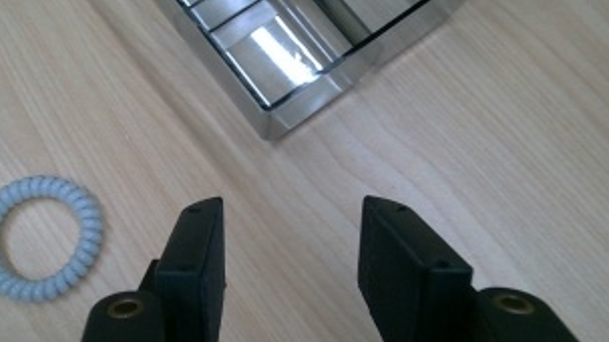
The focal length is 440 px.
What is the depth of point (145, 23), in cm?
20.6
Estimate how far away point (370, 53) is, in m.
0.173
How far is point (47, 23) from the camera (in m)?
0.205
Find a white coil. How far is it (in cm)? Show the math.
Pixel: (21, 288)
Opposite edges: (38, 178), (38, 300)
Size in pixels = 300 − 178 = 122 px
Physical size ≈ 5.1 cm
Distance from the camera = focal length × physical size ÷ size in pixels = 440 × 5.1 ÷ 122 = 18.4 cm
